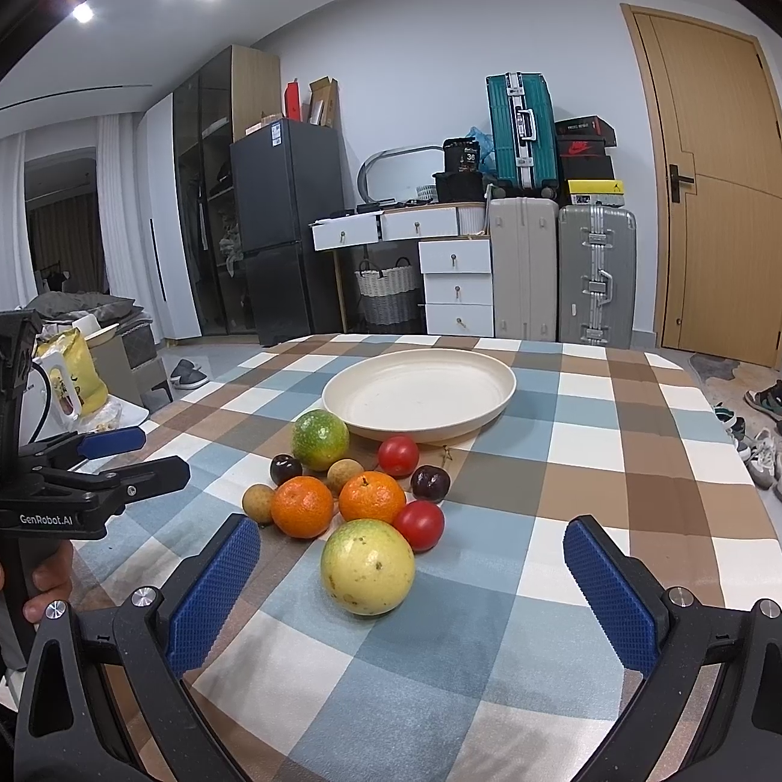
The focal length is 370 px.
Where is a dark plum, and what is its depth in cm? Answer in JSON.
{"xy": [429, 483], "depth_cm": 24.2}
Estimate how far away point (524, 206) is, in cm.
132.7
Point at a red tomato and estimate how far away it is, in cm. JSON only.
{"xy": [420, 525], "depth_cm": 20.4}
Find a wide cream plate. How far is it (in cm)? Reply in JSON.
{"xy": [491, 376], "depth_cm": 40.2}
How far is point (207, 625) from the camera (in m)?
0.069
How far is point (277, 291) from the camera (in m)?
2.079
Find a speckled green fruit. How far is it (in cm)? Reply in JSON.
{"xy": [320, 440], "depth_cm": 27.0}
